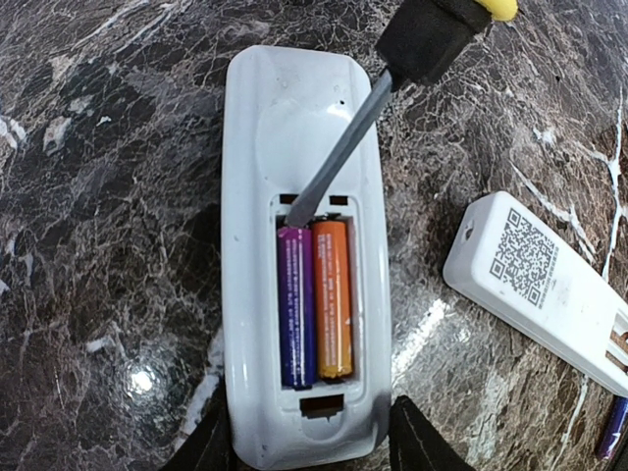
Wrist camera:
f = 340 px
Prompt: If you counted objects on each side of the photo's vertical midline, which side's count, right or left, would include the QR label @ <524, 262>?
Response: Right.

Prompt: Which is nearer to bumping into the bottom border of the picture: the screwdriver @ <426, 34> or the QR label @ <524, 262>?
Response: The QR label.

Prompt: Is pulling the QR label @ <524, 262> to the right in the photo a way to move it away from the screwdriver @ <426, 34>?
Response: Yes.

